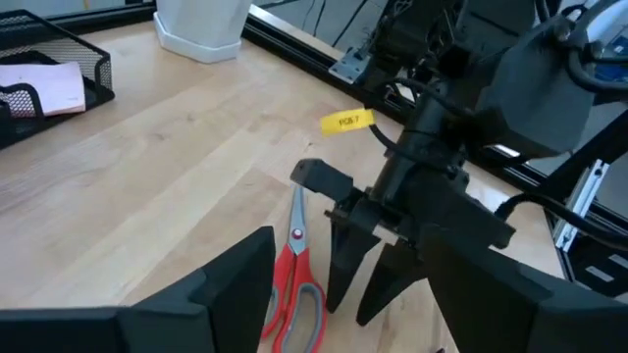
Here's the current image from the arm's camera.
Prompt: To remove the part of the black organizer at [35, 43] from the shot by discarding one half, right or left, which half goes?
Response: left

Prompt: If this photo were flipped top-to-bottom, on which side of centre would the black organizer at [35, 43] be: right or left?
Response: left

